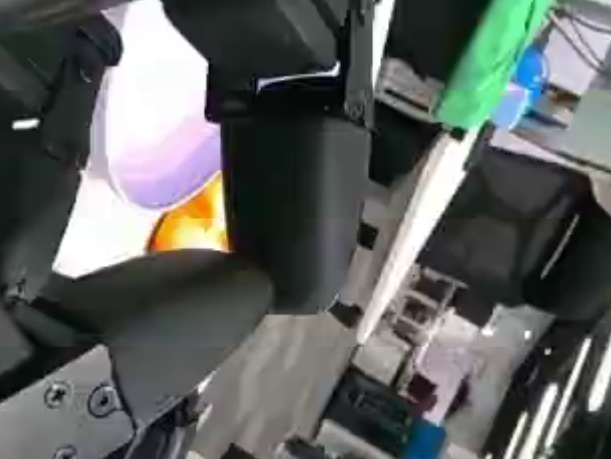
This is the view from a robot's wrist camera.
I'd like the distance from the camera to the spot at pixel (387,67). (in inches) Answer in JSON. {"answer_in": 44.2}
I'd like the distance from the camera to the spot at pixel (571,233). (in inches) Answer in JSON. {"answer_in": 87.6}
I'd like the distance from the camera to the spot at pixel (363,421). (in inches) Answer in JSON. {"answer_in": 238.8}
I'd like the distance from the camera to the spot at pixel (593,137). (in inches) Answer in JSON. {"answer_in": 57.0}
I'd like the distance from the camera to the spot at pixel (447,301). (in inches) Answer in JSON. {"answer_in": 243.4}
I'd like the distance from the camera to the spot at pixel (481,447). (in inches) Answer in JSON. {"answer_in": 238.9}
